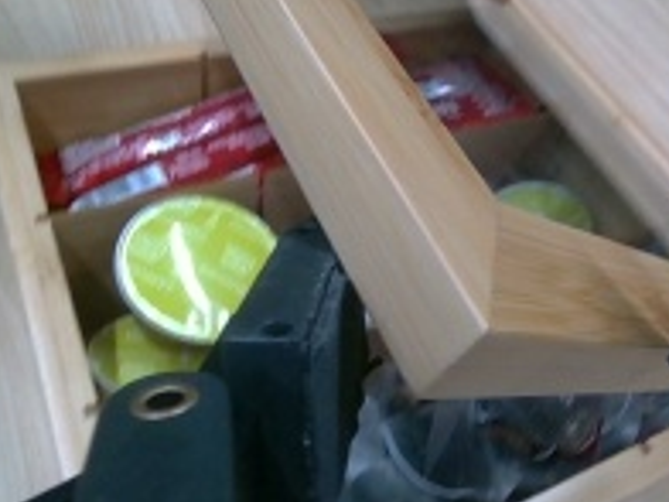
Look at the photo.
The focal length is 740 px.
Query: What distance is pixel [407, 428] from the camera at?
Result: Somewhere near 0.228 m.
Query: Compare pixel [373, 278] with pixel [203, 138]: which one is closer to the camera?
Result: Pixel [373, 278] is nearer the lens.
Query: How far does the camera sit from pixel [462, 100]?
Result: Maybe 0.327 m.
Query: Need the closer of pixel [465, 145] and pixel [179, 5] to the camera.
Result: Pixel [465, 145].
